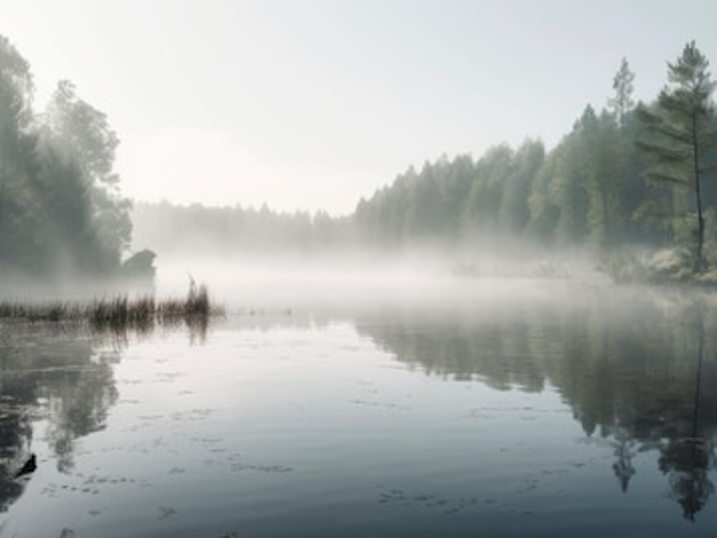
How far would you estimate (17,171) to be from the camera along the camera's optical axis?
5451 cm

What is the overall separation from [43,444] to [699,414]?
9.71m

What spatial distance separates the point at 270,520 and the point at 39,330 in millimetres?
21989

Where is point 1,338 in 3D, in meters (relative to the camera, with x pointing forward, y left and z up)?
(24.64, 10.64, -2.07)

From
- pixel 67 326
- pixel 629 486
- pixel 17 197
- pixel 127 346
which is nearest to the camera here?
pixel 629 486

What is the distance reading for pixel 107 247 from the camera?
244ft

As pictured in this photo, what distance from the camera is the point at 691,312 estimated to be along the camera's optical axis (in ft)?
114

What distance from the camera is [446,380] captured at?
658 inches

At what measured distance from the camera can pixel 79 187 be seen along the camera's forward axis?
65.5m

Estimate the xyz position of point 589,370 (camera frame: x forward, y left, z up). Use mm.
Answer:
(17581, -5066, -2222)

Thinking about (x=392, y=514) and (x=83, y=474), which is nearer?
(x=392, y=514)

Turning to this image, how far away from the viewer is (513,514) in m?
7.83

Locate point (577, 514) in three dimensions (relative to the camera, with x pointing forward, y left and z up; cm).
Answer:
(778, -212, -238)

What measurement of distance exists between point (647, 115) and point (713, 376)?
4572 cm

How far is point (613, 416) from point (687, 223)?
2079 inches

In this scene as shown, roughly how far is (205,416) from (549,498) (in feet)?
21.5

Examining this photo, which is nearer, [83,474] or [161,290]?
[83,474]

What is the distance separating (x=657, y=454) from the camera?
1006 centimetres

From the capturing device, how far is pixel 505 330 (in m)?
27.6

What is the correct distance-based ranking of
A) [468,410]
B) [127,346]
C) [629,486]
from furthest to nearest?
[127,346] > [468,410] > [629,486]

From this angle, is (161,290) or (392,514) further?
(161,290)

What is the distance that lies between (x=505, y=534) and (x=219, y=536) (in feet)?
8.36

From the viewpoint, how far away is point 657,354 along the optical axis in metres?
20.2
